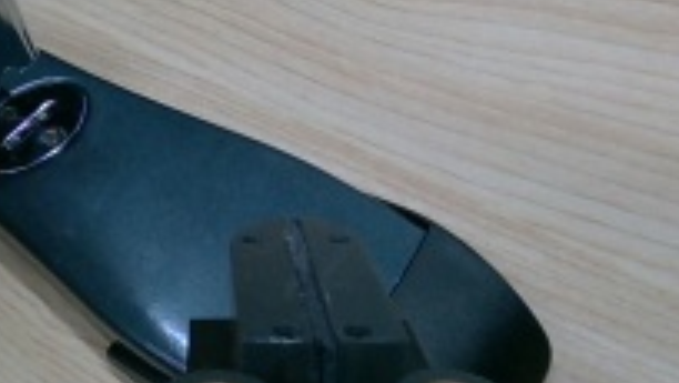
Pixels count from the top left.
Along the camera's viewing axis, the spot at pixel (x=257, y=131) is 163 millimetres out.
The spot at pixel (x=381, y=378) lies at a distance from the spot at pixel (x=664, y=81) of about 117 millimetres.
Measured point to point, the spot at pixel (x=257, y=131) and the spot at pixel (x=394, y=131) are 30 millimetres apart.
Out of the spot at pixel (x=201, y=8) and the spot at pixel (x=664, y=81), the one further from the camera is the spot at pixel (x=201, y=8).
The distance from the camera to the spot at pixel (x=381, y=378) is 75 millimetres.
